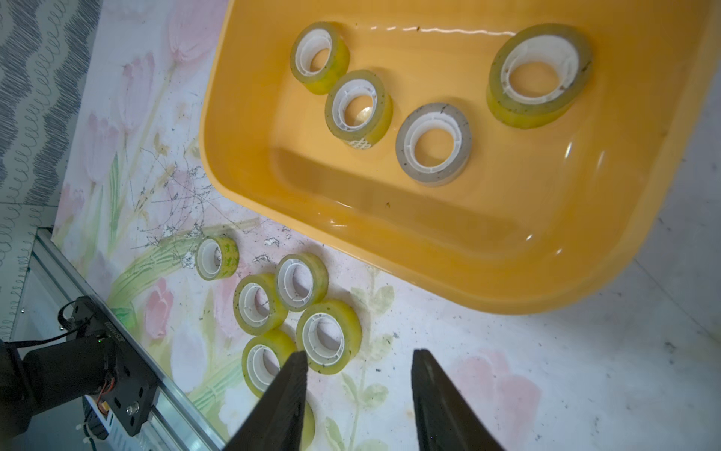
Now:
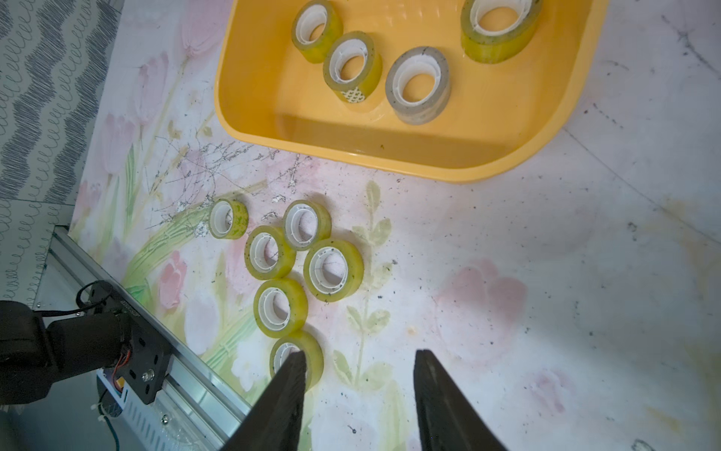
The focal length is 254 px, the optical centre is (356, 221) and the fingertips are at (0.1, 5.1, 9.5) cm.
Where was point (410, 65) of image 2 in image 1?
[426, 121]
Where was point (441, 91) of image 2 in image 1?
[460, 161]
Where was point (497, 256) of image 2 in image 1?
[510, 351]
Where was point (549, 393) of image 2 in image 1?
out of view
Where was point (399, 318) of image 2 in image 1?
[397, 396]
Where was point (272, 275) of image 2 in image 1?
[262, 331]
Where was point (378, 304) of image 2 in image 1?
[375, 377]
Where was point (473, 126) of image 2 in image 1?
[494, 198]
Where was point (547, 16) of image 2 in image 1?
[593, 82]
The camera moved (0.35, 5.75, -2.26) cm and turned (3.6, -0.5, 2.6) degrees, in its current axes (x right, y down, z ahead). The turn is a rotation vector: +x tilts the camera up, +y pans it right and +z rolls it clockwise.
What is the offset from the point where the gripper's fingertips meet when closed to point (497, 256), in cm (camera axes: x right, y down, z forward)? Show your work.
In image 1: (510, 351)
Lens distortion: small
With the camera's turn undone = (510, 351) rotated by (-3.6, 0.5, -2.6) degrees = (525, 365)
Shift in y = 365 - 256 = 109 px
Pixels from centre = 365 - 221 = 144 px
Depth = (focal length * move down - pixels from centre * move ahead) / shift = (254 * 5.75 - 144 * (-2.26)) / 109 = (1460.5 - (-325.44)) / 109 = 1785.94 / 109 = 16.4 cm
Right of the camera ~ 9.2 cm
Down from the camera ~ 2.1 cm
From the fingertips = (right, down, depth) - fingertips = (9.2, 2.1, 16.4) - (0.1, 5.1, 9.5) = (9.1, -3.0, 6.9) cm
Between the fingers? no
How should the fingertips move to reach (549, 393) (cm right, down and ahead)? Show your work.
In image 1: out of view, so can't triangulate
Depth ~ 15.5 cm
Right of the camera ~ 11.9 cm
Down from the camera ~ 9.8 cm
From the fingertips = (right, down, depth) - fingertips = (11.9, 9.8, 15.5) - (0.1, 5.1, 9.5) = (11.8, 4.7, 6.0) cm
Between the fingers? no
